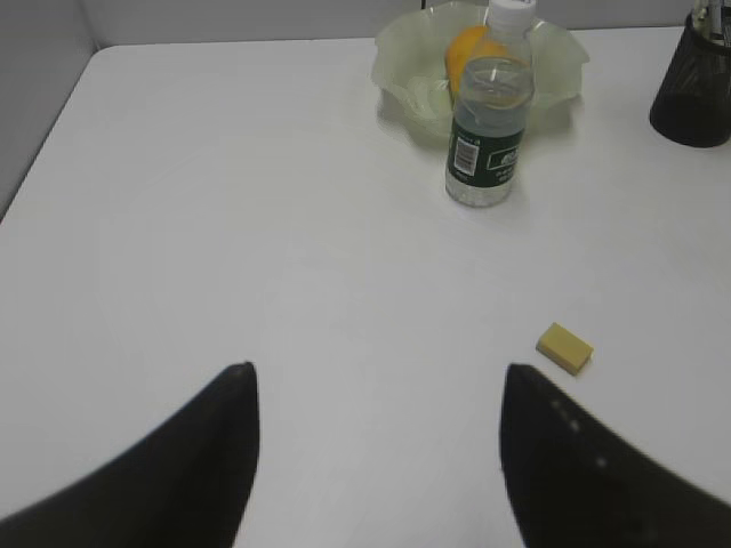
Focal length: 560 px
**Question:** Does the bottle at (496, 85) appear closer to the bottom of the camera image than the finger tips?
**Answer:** No.

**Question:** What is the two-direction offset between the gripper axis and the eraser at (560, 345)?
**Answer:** Move the gripper 12.7 cm right and 11.8 cm down.

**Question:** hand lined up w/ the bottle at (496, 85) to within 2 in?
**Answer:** no

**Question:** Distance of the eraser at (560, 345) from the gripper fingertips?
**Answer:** My estimate: 29.3 cm.

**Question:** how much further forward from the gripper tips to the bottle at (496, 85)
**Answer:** The bottle at (496, 85) is 32.6 cm ahead.

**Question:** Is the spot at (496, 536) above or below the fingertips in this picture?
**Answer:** The spot at (496, 536) appears below the fingertips in the picture.

